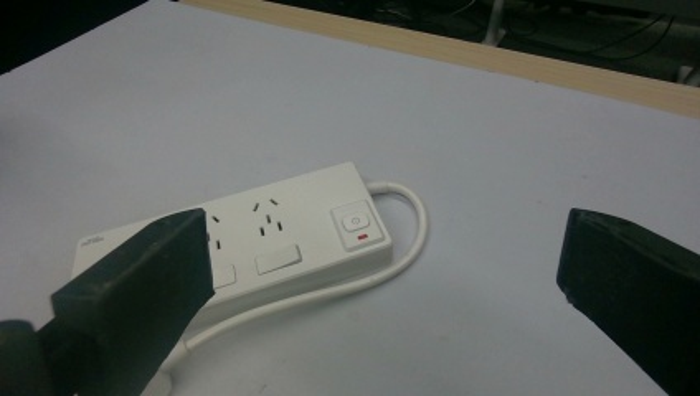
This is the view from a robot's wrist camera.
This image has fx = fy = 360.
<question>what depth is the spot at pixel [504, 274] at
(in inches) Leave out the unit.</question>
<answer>9.9</answer>
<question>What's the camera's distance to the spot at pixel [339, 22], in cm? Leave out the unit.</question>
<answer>51.4</answer>
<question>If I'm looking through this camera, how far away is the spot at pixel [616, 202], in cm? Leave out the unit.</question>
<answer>28.4</answer>
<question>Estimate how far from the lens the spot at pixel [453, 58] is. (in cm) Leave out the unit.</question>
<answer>43.9</answer>
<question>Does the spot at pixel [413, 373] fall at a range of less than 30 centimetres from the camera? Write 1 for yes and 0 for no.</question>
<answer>1</answer>
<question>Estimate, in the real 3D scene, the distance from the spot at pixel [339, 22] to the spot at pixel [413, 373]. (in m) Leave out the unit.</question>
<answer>0.470</answer>
